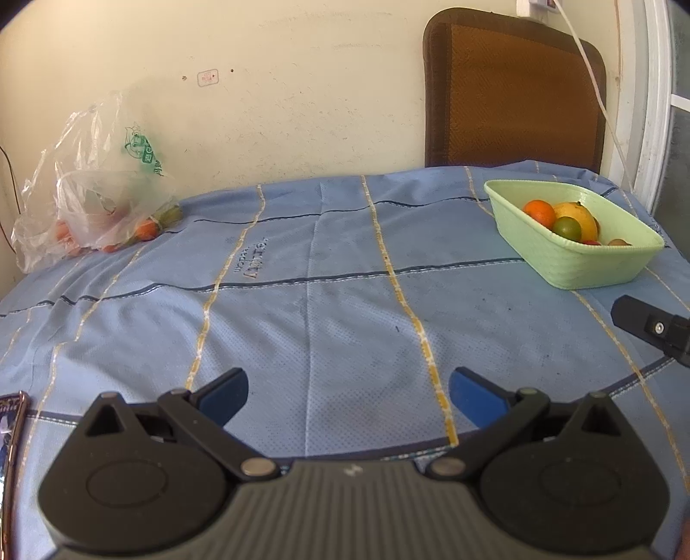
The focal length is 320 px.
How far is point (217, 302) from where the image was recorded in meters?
0.252

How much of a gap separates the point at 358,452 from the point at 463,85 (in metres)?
0.474

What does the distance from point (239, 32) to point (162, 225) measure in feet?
1.013

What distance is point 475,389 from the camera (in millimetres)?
113

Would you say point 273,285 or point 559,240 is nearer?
point 559,240

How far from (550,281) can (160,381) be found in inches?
12.56

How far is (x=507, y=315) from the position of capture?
22.0cm

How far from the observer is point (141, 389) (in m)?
0.179

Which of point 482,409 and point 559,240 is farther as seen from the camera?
point 559,240

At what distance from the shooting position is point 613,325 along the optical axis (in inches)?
7.79

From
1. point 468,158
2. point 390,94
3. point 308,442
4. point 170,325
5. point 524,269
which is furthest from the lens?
point 468,158

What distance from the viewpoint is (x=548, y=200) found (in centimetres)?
33.4

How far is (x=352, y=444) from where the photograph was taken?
0.152m

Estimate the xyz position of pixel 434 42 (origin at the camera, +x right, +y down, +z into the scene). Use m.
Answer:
(0.112, -0.350, 0.330)

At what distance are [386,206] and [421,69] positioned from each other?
0.744 ft

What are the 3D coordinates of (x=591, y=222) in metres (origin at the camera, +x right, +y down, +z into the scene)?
(0.224, -0.069, 0.235)

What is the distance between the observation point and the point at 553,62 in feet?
1.104

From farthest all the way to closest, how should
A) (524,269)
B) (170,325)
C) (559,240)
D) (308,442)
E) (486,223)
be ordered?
(486,223), (524,269), (170,325), (559,240), (308,442)

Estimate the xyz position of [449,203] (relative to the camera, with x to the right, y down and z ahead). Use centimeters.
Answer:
(12.7, -12.2, 39.9)

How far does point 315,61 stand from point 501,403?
1.529ft

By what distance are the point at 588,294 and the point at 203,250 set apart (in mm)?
394

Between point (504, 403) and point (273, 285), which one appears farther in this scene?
point (273, 285)

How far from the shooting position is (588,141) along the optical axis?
428 millimetres
